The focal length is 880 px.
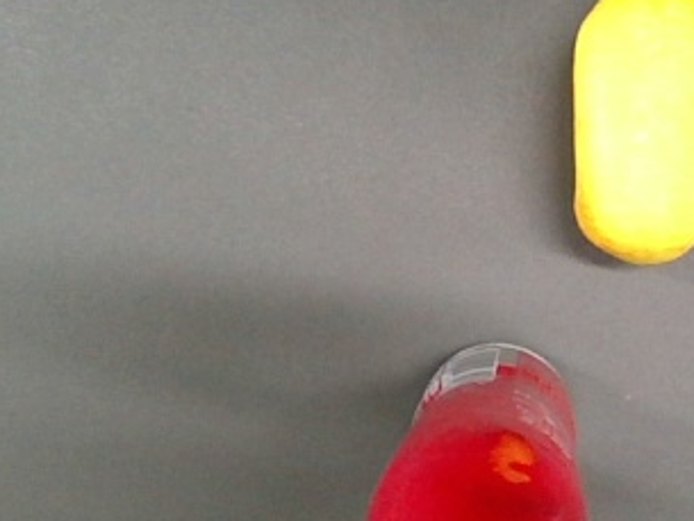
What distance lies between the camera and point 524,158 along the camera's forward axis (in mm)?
280

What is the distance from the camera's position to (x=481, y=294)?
0.943 feet

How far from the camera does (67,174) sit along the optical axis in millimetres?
311

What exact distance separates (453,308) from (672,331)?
7.3cm

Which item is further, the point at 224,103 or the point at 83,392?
the point at 83,392

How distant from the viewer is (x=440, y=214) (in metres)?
0.29

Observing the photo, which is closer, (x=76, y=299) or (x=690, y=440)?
(x=690, y=440)

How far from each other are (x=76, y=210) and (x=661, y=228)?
192 millimetres

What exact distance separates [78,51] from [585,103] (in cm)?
16.7

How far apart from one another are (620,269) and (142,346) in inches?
6.43

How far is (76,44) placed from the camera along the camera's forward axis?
0.31 m

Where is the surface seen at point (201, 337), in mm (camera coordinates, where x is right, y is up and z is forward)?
(-48, -27, 308)

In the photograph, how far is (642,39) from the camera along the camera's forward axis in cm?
22.2

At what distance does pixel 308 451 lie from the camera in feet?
1.00

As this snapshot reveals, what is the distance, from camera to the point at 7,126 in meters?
0.31

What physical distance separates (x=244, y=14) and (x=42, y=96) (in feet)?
0.24

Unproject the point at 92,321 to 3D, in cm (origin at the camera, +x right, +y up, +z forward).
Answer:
(-8.5, -2.2, 31.5)

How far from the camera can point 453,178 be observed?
28.6 centimetres

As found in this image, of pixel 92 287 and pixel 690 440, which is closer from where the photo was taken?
pixel 690 440

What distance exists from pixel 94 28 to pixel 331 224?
0.318 ft

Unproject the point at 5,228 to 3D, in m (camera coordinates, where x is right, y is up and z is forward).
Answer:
(-0.112, 0.010, 0.317)
